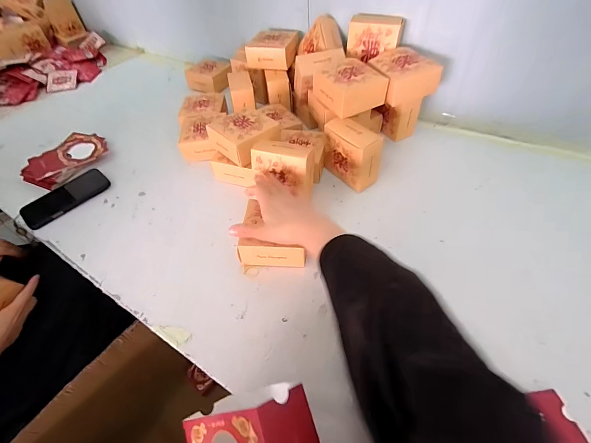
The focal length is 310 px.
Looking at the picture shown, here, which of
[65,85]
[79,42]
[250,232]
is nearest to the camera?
[250,232]

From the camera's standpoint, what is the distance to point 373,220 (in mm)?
542

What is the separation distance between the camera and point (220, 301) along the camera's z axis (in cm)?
46.1

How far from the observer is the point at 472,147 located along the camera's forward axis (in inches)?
25.54

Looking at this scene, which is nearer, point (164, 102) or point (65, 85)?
point (164, 102)

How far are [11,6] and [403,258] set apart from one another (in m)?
1.686

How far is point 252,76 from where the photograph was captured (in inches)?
31.27

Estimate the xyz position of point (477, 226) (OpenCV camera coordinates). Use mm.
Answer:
(305, 9, 513)

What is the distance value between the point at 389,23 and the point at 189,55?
759mm

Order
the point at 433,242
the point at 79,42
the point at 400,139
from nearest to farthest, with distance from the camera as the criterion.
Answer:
1. the point at 433,242
2. the point at 400,139
3. the point at 79,42

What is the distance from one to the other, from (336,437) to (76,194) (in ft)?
2.129

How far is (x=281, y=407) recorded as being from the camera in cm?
25.4

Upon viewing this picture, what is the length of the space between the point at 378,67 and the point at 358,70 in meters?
0.061

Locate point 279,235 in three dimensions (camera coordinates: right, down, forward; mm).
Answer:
(-22, 19, 422)

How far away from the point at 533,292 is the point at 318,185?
387 mm

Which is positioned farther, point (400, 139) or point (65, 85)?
point (65, 85)

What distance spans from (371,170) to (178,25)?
90.6cm

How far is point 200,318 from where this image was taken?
17.48 inches

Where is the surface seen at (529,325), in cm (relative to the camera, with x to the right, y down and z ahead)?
(31.9, 14.2, 41.9)

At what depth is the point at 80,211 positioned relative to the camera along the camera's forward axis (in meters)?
0.612

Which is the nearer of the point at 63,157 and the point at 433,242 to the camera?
the point at 433,242

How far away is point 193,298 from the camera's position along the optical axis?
1.530 ft

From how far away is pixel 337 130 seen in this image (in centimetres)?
55.2
